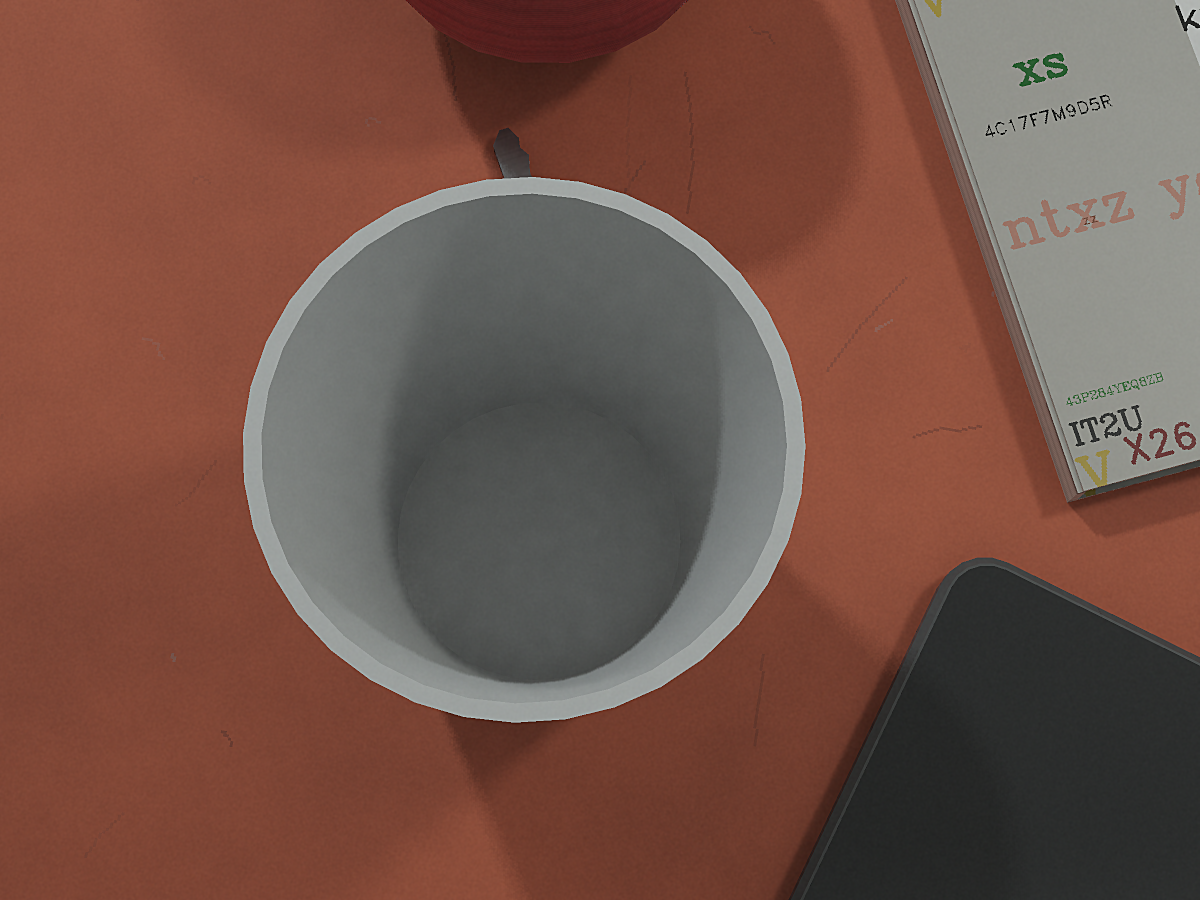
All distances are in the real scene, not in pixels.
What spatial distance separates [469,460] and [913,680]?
0.10 metres

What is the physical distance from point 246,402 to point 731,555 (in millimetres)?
121

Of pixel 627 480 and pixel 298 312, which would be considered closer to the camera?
pixel 298 312

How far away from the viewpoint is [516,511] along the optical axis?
1.253 feet

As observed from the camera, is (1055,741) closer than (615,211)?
No

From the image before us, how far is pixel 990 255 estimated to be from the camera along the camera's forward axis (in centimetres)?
39.4

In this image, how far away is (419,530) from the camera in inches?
14.99

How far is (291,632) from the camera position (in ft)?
1.25

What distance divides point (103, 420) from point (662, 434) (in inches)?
4.65

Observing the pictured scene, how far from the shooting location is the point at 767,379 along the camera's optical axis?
1.013ft

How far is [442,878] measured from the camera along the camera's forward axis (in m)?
0.37

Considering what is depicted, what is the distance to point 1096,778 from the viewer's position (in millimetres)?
365

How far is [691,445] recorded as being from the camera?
14.16 inches

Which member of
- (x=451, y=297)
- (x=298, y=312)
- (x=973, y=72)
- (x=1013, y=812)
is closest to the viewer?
(x=298, y=312)

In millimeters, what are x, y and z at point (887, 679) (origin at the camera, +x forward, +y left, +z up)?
(378, -58, -47)

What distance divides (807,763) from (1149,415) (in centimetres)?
10.0

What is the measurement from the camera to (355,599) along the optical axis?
1.074 ft

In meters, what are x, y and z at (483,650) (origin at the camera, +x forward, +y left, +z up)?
(0.375, 0.023, -0.040)

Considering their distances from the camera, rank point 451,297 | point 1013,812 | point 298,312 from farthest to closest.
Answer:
point 1013,812
point 451,297
point 298,312

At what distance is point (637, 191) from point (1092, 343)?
101 millimetres

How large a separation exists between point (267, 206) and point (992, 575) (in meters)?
0.17

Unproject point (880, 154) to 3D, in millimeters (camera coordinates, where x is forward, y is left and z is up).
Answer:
(405, -61, 64)
